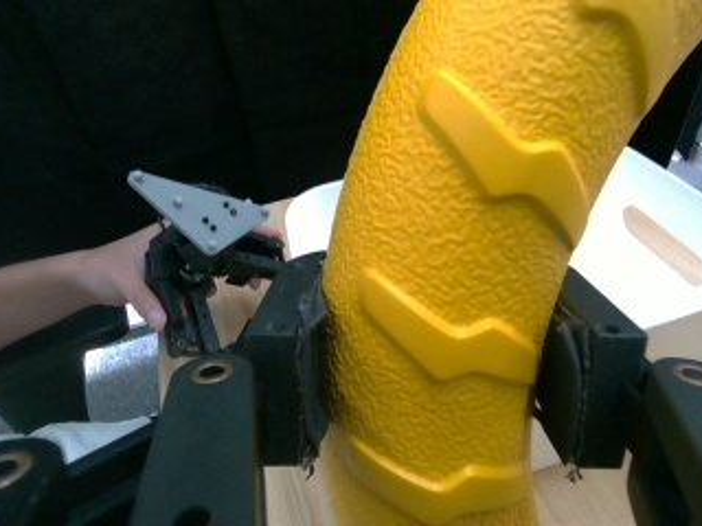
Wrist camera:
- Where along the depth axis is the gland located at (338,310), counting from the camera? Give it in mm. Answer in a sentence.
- I'd need a view that shows the gland, and this one doesn't.
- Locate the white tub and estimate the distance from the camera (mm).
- (687,257), 302 millimetres
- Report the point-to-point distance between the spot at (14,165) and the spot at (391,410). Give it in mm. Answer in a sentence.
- The distance is about 1435 millimetres.
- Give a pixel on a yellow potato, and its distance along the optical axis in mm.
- I can't see the yellow potato here.
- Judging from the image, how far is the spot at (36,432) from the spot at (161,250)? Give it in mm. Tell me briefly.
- roughly 293 millimetres
